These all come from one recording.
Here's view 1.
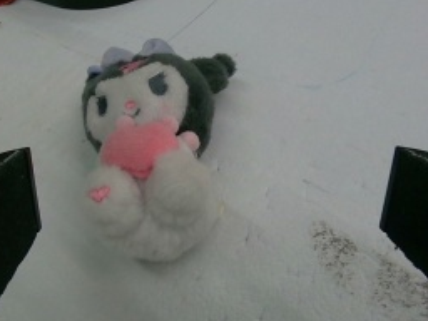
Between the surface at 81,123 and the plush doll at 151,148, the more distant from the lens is the surface at 81,123.
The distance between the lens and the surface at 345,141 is twenty centimetres.
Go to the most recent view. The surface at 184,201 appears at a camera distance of thirteen centimetres.
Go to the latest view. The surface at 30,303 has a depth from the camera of fifteen centimetres.
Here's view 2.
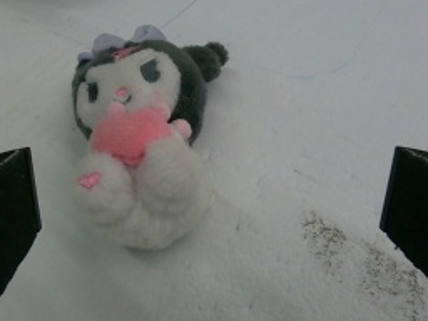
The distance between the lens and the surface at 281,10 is twenty-eight centimetres.
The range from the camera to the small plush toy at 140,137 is thirteen centimetres.
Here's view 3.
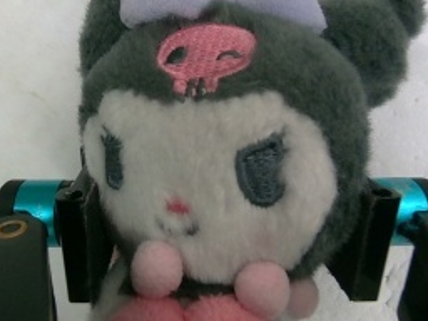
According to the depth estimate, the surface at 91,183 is seven centimetres from the camera.
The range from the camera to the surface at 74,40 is thirteen centimetres.
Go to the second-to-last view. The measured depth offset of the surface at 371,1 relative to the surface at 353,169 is ten centimetres.
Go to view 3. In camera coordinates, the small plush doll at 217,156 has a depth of five centimetres.
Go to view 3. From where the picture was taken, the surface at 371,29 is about seven centimetres away.
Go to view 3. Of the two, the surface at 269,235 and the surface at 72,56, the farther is the surface at 72,56.
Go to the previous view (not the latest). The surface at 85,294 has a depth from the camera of fifteen centimetres.
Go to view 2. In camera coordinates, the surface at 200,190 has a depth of thirteen centimetres.
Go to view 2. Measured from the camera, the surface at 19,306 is fourteen centimetres away.
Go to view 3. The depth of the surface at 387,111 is thirteen centimetres.
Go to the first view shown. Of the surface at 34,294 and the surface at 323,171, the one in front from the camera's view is the surface at 34,294.
